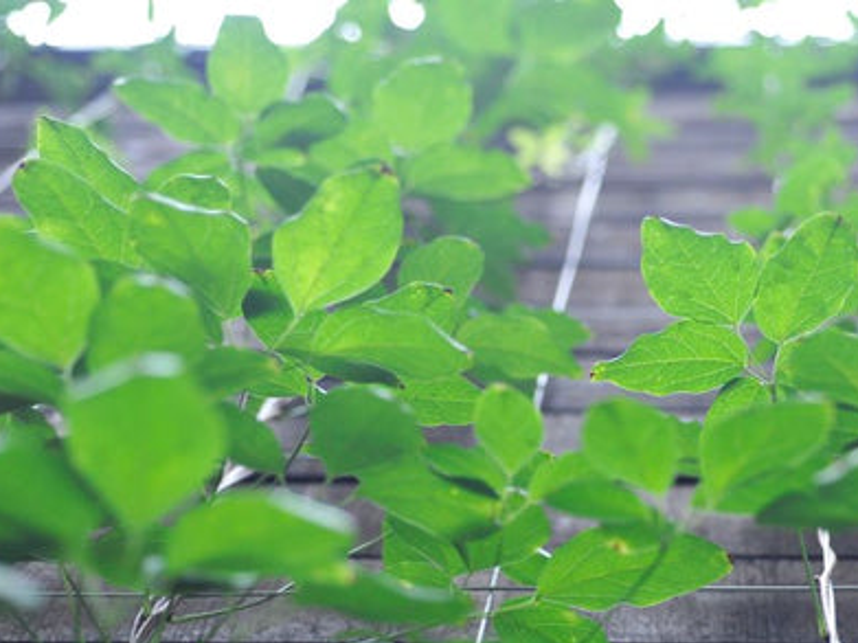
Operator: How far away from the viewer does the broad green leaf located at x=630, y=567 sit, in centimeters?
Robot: about 72.9 cm
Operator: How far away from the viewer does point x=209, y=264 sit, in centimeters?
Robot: about 71.3 cm
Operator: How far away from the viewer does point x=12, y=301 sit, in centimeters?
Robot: about 62.5 cm
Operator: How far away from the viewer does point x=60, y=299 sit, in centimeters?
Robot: about 62.6 cm
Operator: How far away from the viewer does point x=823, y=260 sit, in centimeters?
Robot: about 74.9 cm
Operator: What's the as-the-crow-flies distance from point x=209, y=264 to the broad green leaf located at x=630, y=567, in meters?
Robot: about 0.205 m
